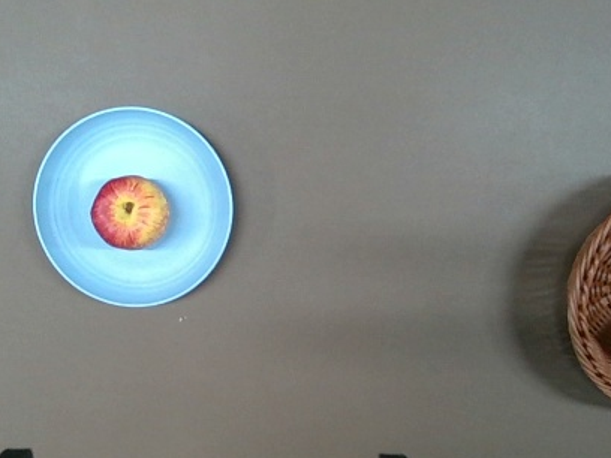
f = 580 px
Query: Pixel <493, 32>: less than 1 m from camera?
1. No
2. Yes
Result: 2
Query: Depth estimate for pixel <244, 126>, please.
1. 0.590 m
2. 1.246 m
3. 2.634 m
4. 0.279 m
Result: 1
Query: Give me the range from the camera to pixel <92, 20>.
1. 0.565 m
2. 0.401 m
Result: 1
